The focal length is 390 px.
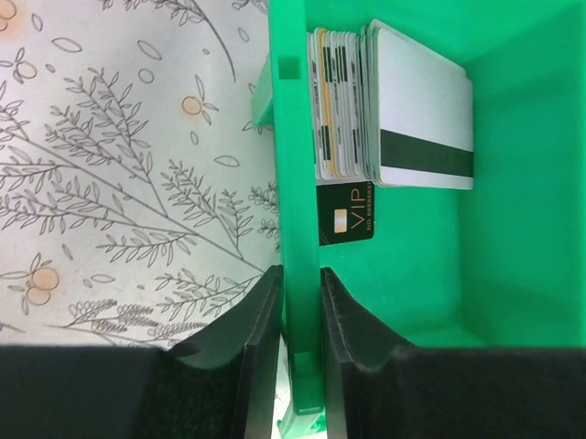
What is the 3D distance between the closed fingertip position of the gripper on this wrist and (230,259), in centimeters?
5.3

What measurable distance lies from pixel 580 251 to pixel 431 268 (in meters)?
0.078

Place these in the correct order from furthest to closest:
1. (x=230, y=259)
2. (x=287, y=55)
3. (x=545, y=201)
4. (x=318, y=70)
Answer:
(x=230, y=259) > (x=545, y=201) > (x=318, y=70) > (x=287, y=55)

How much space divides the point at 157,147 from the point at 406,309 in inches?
5.96

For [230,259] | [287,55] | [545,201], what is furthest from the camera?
[230,259]

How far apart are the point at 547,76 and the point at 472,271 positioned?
0.337ft

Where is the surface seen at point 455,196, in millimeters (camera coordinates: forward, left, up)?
(214, -90, 13)

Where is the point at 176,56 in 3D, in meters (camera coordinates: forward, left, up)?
(0.177, 0.052, 0.073)

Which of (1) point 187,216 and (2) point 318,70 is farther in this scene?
(1) point 187,216

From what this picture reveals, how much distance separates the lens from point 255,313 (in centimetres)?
9.6

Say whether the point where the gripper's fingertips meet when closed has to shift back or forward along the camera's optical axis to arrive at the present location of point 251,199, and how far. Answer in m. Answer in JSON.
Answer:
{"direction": "forward", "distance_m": 0.042}

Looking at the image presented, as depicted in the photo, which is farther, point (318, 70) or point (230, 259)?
point (230, 259)

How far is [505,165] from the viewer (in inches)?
7.08

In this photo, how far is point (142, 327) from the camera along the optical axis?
0.180 meters

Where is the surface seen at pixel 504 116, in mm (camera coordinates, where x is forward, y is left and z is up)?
(176, -97, 47)

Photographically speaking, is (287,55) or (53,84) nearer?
(287,55)

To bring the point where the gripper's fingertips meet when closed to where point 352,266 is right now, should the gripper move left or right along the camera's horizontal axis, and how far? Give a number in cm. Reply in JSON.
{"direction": "right", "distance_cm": 2.7}

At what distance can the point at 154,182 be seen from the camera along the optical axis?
0.584 feet

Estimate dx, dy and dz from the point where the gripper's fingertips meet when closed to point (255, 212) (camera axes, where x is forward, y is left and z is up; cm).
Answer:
(4.3, 2.2, 2.4)

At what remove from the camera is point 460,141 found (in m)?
0.187

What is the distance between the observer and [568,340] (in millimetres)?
156

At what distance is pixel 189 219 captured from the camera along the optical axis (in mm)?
183

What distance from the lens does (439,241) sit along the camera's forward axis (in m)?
0.214

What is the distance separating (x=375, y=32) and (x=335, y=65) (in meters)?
0.018

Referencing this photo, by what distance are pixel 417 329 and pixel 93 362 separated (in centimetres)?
20.7

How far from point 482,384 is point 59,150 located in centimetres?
18.1

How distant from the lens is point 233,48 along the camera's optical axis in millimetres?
184
